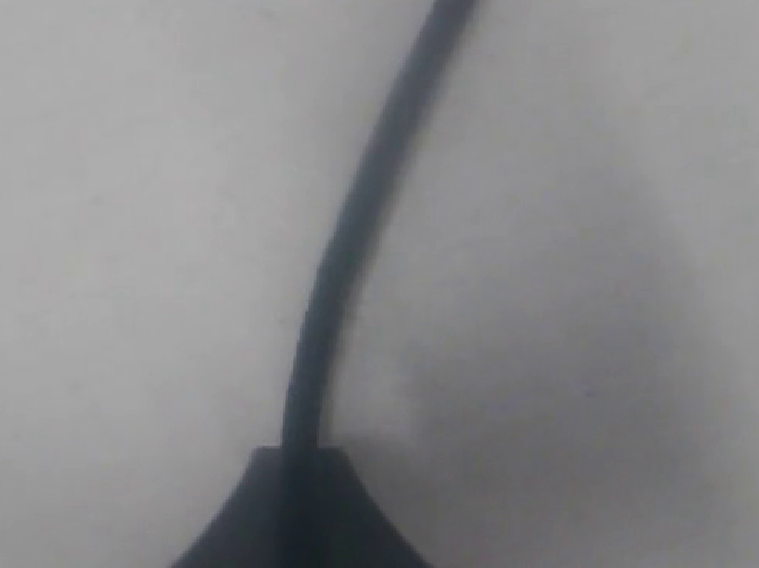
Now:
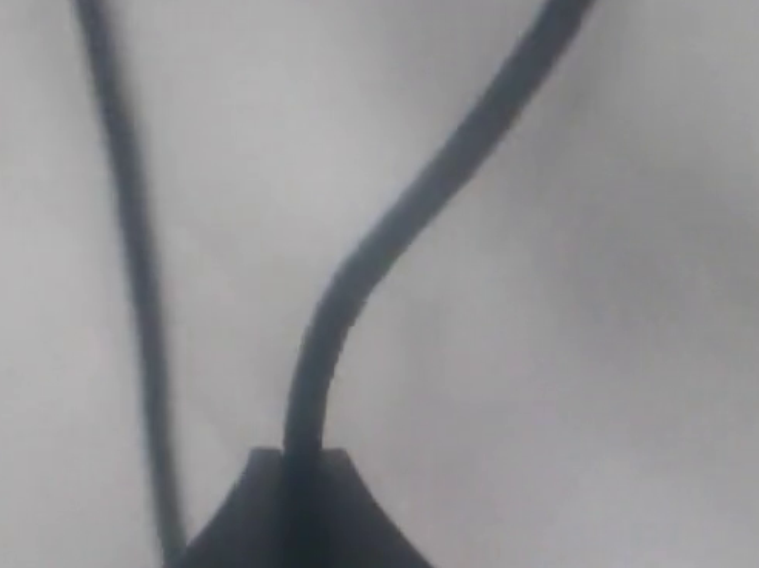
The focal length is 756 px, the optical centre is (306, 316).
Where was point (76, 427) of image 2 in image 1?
[320, 118]
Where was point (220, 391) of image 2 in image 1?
[566, 113]
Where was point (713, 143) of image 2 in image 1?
out of view
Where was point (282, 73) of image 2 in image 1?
out of view
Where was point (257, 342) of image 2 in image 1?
[650, 55]
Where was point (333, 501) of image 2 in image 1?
on the gripper
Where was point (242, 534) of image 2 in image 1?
on the gripper
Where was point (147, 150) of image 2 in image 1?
out of view
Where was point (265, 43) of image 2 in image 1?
out of view
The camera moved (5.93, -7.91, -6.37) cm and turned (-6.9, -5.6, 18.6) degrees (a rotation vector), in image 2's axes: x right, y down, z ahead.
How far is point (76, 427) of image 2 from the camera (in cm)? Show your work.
Same point in image 1: (320, 118)
Lens distortion: small
With the camera's turn undone = (320, 118) rotated by (6.9, 5.6, -18.6) degrees = (313, 12)
Disparity in y = 12 - 427 = -415 px
Pixels from centre = 12 - 316 = -304 px
Depth = (focal length * move down - pixels from centre * move ahead) / disparity = (756 * (-7.91) - (-304) * (-6.37)) / (-415) = (-5979.96 - 1936.48) / (-415) = -7916.44 / (-415) = 19.1 cm
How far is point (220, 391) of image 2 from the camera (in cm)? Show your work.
Same point in image 1: (566, 113)
Lens distortion: small
With the camera's turn undone = (566, 113) rotated by (6.9, 5.6, -18.6) degrees = (564, -89)
Disparity in y = -89 - 391 = -480 px
Pixels from centre = -89 - 316 = -405 px
Depth = (focal length * move down - pixels from centre * move ahead) / disparity = (756 * (-7.91) - (-405) * (-6.37)) / (-480) = (-5979.96 - 2579.85) / (-480) = -8559.81 / (-480) = 17.8 cm
